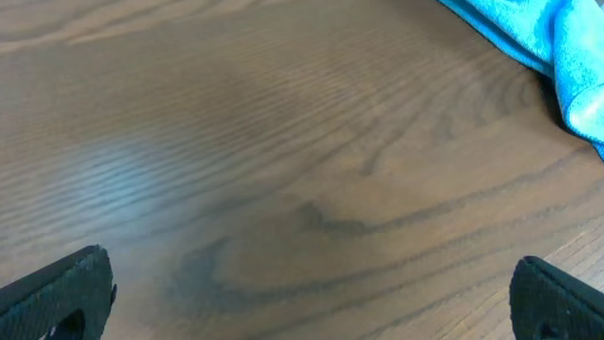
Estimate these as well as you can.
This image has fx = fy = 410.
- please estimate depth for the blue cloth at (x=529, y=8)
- 37 centimeters
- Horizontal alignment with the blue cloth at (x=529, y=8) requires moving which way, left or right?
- Right
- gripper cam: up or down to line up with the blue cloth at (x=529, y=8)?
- Up
